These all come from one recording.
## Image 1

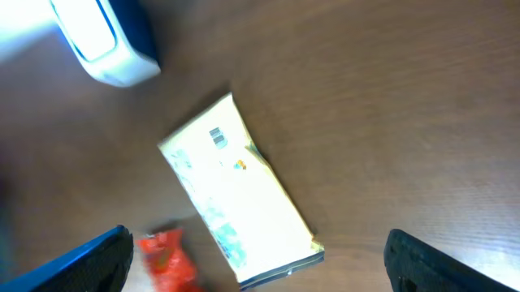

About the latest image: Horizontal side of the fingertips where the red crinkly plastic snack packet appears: left
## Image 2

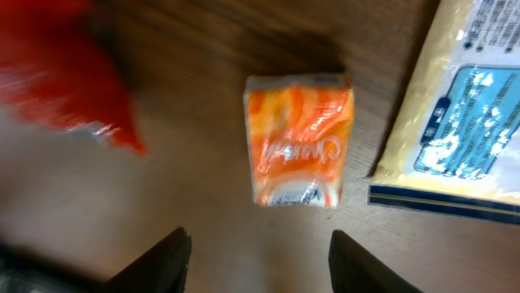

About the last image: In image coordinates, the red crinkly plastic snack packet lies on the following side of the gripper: left.
